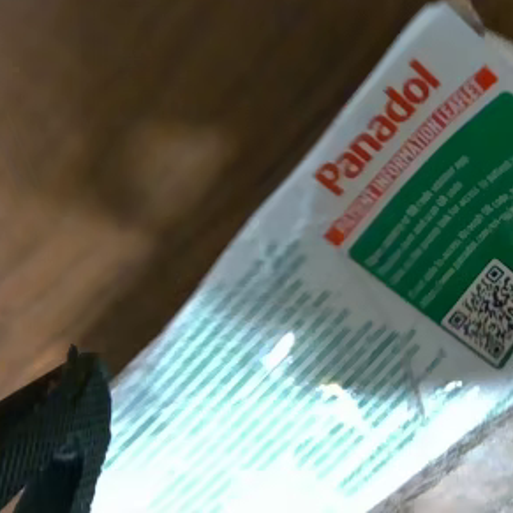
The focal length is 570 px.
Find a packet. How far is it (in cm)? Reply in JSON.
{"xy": [459, 247], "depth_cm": 10.5}
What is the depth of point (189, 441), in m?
0.13
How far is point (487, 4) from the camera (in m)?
0.10
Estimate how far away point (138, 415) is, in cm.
13.0
